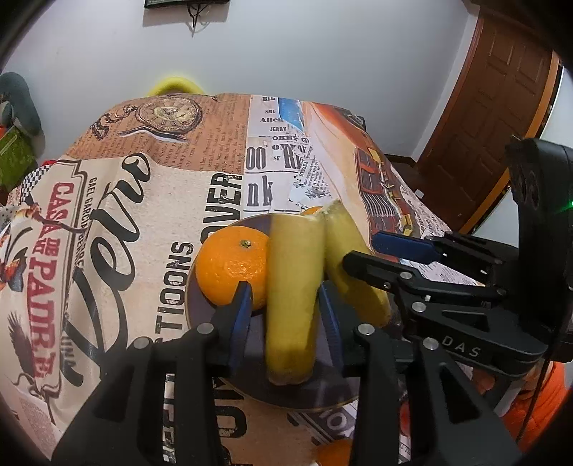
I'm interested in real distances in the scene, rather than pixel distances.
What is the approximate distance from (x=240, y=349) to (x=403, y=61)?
5.873 ft

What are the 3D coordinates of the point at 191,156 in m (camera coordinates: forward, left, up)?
(0.289, 0.140, 0.109)

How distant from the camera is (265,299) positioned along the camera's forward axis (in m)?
0.147

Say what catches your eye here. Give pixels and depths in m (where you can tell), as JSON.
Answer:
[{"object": "orange", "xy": [232, 267], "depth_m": 0.139}, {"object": "dark round plate", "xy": [254, 364], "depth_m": 0.134}, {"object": "printed newspaper-style cloth", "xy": [150, 215], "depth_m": 0.212}, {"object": "wooden door", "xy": [501, 107]}]

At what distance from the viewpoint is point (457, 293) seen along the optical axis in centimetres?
8.3

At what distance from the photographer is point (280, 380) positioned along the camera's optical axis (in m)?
0.112

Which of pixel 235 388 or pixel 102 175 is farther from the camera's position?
pixel 102 175

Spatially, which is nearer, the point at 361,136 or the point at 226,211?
the point at 226,211

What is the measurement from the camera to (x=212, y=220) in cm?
23.1

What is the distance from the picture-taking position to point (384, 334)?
0.071 m

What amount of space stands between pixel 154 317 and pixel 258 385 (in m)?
0.098

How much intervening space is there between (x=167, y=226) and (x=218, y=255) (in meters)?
0.110

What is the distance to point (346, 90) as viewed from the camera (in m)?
1.172

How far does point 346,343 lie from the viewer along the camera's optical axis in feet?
0.232

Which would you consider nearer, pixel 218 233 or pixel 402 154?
pixel 218 233

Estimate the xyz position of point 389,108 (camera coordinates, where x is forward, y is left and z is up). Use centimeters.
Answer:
(137.5, -78.8, 93.9)

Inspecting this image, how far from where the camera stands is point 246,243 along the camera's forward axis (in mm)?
150

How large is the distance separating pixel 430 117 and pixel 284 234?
7.346 feet
